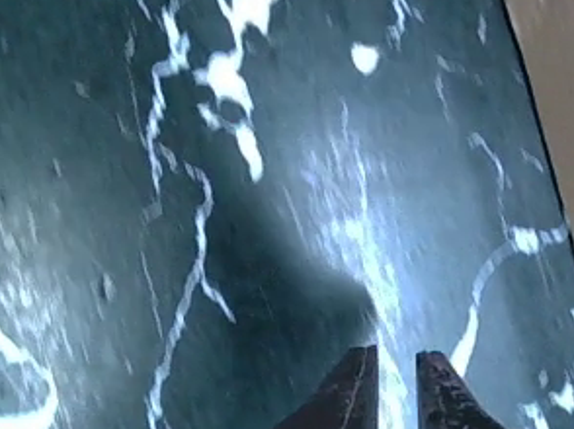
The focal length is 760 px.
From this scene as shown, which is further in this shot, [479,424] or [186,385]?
[186,385]

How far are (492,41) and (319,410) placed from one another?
4.14 inches

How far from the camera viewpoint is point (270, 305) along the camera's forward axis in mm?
174

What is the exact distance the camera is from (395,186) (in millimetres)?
175

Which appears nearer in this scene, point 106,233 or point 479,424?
point 479,424

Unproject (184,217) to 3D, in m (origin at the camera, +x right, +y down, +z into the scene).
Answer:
(-0.022, 0.001, 0.171)

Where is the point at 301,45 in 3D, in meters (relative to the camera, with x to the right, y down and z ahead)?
(0.004, -0.037, 0.170)

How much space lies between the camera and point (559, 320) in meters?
0.18

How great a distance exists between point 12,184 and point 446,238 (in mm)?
94

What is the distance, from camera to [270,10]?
0.17 meters

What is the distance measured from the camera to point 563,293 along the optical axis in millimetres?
181

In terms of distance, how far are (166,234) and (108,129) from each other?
0.03 meters

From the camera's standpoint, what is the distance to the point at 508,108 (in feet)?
0.58

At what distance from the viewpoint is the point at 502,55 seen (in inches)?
6.88

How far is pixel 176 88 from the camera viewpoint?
16.8cm

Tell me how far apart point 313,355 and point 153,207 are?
0.05 m

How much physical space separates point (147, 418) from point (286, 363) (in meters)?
0.03

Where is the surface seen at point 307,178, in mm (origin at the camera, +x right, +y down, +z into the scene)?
(5, -8, 173)

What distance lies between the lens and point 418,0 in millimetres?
172

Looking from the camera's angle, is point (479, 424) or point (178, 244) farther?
point (178, 244)

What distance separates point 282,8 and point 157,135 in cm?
3.8
